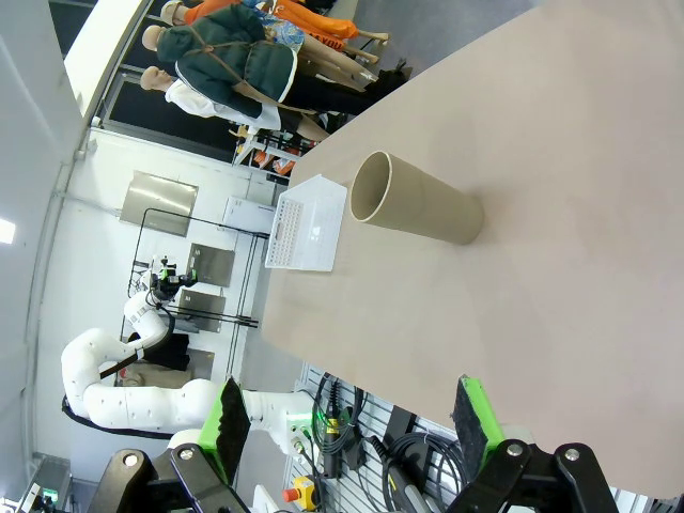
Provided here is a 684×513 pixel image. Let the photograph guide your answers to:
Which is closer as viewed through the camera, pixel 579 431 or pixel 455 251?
pixel 579 431

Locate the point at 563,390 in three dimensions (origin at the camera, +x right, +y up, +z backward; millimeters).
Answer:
(219, -119, -331)

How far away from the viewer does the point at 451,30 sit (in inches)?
79.61

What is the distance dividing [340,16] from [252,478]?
5.156 meters

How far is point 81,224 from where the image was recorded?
349.1cm

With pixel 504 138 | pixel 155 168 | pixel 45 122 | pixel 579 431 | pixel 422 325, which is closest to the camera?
pixel 579 431

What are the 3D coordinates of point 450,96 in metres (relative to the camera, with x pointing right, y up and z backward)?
(0.177, 0.286, -0.582)

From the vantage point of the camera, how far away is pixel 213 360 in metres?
4.137

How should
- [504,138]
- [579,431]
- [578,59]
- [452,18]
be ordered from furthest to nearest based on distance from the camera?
[452,18] > [504,138] > [578,59] > [579,431]

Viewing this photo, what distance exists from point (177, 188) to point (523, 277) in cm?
422.8

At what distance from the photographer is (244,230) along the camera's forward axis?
13.712ft

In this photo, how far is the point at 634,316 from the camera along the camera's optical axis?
280 mm

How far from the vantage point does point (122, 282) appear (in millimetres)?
3729

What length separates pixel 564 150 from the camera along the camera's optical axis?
37.8 centimetres

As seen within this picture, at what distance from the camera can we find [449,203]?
0.445 m

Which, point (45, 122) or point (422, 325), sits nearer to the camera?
point (422, 325)

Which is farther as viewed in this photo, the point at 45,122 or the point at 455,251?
the point at 45,122

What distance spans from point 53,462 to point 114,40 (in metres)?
4.790

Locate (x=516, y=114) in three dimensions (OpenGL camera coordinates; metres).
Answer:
(0.229, 0.205, -0.450)

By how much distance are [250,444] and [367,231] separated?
361.6cm

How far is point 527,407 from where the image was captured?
0.363 m

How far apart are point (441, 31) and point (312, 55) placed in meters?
0.846

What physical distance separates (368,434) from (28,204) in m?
3.344
